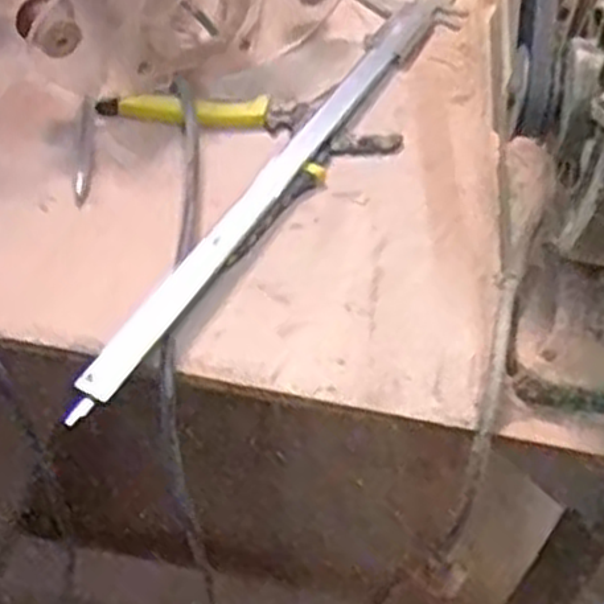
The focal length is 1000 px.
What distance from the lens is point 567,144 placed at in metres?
0.44

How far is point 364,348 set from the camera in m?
0.50

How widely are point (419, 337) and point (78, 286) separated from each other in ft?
0.59

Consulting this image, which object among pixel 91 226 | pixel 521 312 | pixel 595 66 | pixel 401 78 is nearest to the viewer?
pixel 595 66

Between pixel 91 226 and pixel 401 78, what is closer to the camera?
pixel 91 226

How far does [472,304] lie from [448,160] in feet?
0.33

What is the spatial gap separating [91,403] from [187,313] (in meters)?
0.07

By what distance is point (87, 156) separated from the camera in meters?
0.56

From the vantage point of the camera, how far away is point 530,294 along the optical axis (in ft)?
1.61

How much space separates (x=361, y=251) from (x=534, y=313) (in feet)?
0.33

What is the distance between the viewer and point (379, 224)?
54.8 centimetres

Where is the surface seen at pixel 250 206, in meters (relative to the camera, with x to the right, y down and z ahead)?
(-0.027, -0.050, 0.529)

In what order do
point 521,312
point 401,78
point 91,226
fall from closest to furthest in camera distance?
point 521,312 < point 91,226 < point 401,78

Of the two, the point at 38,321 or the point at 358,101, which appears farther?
the point at 358,101

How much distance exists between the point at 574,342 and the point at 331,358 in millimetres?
115

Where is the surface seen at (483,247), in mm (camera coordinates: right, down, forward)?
(97, -29, 542)

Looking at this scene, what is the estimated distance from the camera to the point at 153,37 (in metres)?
0.56

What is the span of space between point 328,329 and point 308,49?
0.22 meters

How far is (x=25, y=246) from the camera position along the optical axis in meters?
0.52

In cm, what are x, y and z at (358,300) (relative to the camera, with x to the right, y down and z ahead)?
(2.9, -0.1, 51.5)

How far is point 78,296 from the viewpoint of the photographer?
1.709 ft

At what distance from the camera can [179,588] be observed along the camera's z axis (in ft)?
3.44

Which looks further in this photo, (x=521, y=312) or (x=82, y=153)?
(x=82, y=153)
